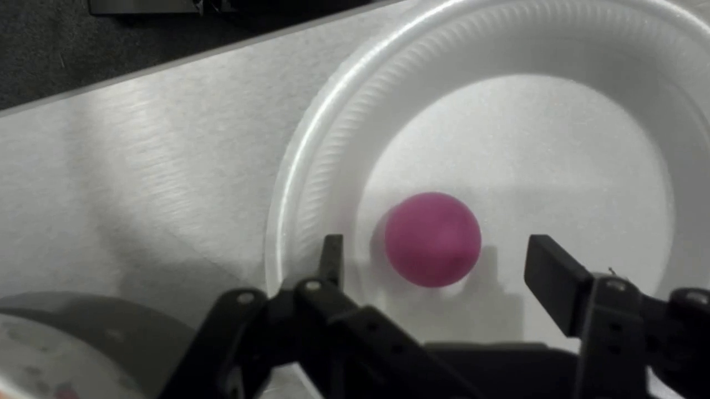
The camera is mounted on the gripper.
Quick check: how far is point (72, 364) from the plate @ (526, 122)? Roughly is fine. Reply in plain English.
Point (72, 364) and the plate @ (526, 122) sit about 20 cm from each other.

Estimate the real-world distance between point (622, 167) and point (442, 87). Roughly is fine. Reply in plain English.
Point (622, 167) and point (442, 87) sit about 10 cm from each other.

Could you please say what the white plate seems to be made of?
Plastic foam

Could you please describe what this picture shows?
A black gripper is held over a white plate with a pink ball on it, and part of another dish is visible at the lower left.

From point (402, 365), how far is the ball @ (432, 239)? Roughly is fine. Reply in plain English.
The direct distance between point (402, 365) and the ball @ (432, 239) works out to 9 cm.

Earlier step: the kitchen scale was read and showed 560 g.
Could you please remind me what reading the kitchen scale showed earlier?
The kitchen scale showed 560 g.

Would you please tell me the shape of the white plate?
The white plate is round.

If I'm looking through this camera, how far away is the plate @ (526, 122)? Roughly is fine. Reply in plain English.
From the look of it, the plate @ (526, 122) is 19 cm from the camera.

